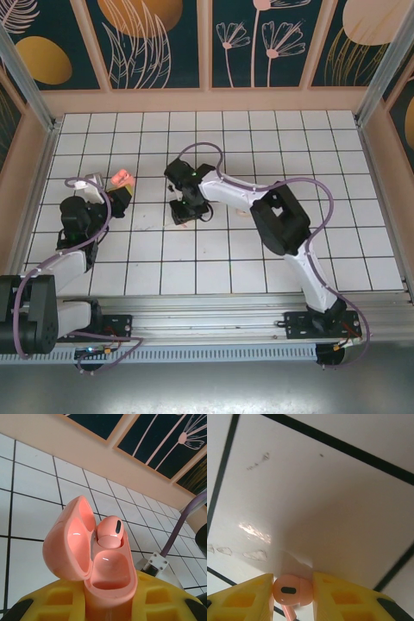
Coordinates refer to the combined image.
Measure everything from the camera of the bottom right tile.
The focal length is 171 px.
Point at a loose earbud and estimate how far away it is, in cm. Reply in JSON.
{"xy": [292, 590], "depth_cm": 8.7}
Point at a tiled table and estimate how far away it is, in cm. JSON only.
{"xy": [331, 500], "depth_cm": 7.9}
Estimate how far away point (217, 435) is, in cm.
8.4
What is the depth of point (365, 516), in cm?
7.7
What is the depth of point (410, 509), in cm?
7.1
